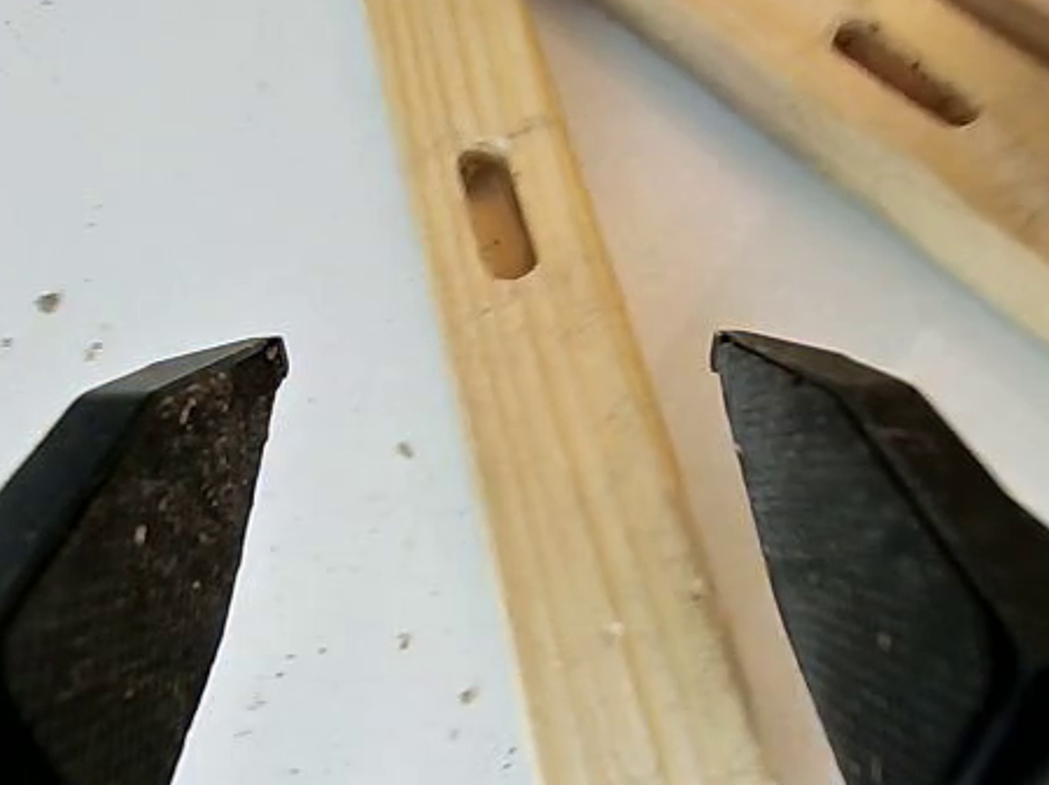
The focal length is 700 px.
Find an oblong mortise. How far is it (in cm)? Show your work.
Location: (863, 43)
Edges: (839, 24), (973, 121)
Apparent size = √((973 − 839)² + (121 − 24)²) = 165 px
Actual size ≈ 3.1 cm
Distance from the camera = focal length × actual size ÷ apparent size = 700 × 3.1 ÷ 165 = 13.2 cm
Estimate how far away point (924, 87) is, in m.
0.134
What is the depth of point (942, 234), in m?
0.133
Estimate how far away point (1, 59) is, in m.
0.201
